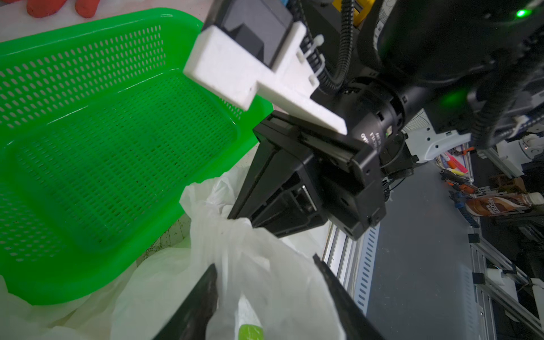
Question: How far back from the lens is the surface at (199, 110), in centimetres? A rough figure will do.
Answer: Roughly 39 centimetres.

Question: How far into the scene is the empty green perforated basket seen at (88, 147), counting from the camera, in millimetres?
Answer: Roughly 291 millimetres.

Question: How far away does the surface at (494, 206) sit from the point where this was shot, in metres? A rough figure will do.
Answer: Roughly 0.64 metres.

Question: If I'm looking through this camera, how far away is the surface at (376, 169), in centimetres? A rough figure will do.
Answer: Roughly 10 centimetres.

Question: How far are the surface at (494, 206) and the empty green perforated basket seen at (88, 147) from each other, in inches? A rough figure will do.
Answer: Roughly 43 inches.

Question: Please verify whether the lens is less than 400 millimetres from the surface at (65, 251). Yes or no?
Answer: Yes.

